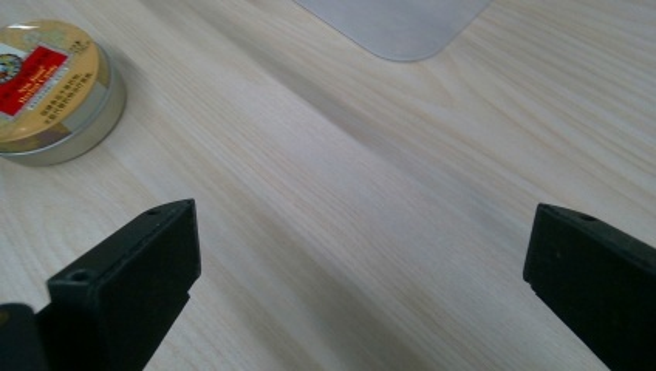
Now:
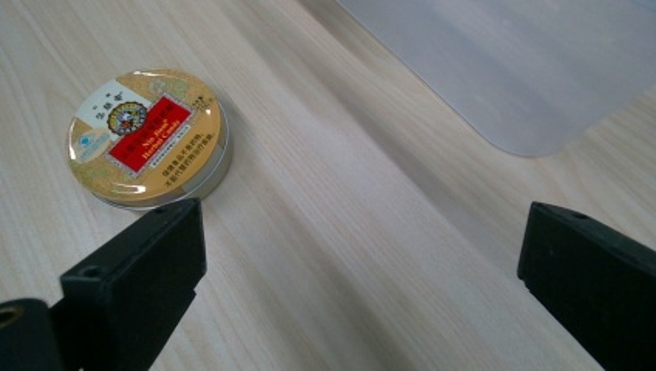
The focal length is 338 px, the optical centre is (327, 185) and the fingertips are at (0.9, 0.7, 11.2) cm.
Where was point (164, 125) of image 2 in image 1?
[41, 71]
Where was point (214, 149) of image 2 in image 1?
[93, 85]
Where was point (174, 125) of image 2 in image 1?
[51, 70]
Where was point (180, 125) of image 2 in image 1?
[57, 69]
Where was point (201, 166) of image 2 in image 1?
[81, 102]
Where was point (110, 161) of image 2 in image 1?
out of view
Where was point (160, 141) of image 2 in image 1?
[37, 85]
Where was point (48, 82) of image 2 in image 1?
out of view
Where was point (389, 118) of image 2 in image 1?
[277, 47]
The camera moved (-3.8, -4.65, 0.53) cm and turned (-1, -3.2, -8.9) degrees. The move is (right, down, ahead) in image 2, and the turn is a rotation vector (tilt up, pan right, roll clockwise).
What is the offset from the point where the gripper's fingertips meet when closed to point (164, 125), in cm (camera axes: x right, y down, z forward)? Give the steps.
Same point in image 1: (41, 71)
Lens distortion: small
Without the rotation = (41, 71) rotated by (1, 3.2, 8.9) degrees = (90, 29)
Parallax in y = 29 - 125 = -96 px
Pixels from centre = 29 - 185 = -156 px
Depth = (focal length * move down - pixels from centre * move ahead) / parallax = (338 * (-4.65) - (-156) * 0.53) / (-96) = (-1571.7 - (-82.68)) / (-96) = -1489.02 / (-96) = 15.5 cm
Right of the camera = (x - centre x) * depth / focal length = (164 - 327) * 15.5 / 338 = -7.5 cm
Down from the camera = (y - centre y) * depth / focal length = (125 - 185) * 15.5 / 338 = -2.8 cm
Offset = (right, down, depth) - fingertips = (-7.5, -2.8, 15.5) - (0.9, 0.7, 11.2) = (-8.4, -3.5, 4.3) cm
Would closing now pinch that exact spot? no
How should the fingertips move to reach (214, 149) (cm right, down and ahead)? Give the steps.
Same point in image 1: (93, 85)
Lens distortion: small
Without the rotation = (93, 85) rotated by (1, 3.2, 8.9) degrees = (136, 50)
Parallax in y = 50 - 149 = -99 px
Pixels from centre = 50 - 185 = -135 px
Depth = (focal length * move down - pixels from centre * move ahead) / parallax = (338 * (-4.65) - (-135) * 0.53) / (-99) = (-1571.7 - (-71.55)) / (-99) = -1500.15 / (-99) = 15.2 cm
Right of the camera = (x - centre x) * depth / focal length = (214 - 327) * 15.2 / 338 = -5.1 cm
Down from the camera = (y - centre y) * depth / focal length = (149 - 185) * 15.2 / 338 = -1.6 cm
Offset = (right, down, depth) - fingertips = (-5.1, -1.6, 15.2) - (0.9, 0.7, 11.2) = (-6.0, -2.3, 4.0) cm
Would closing now pinch that exact spot? no
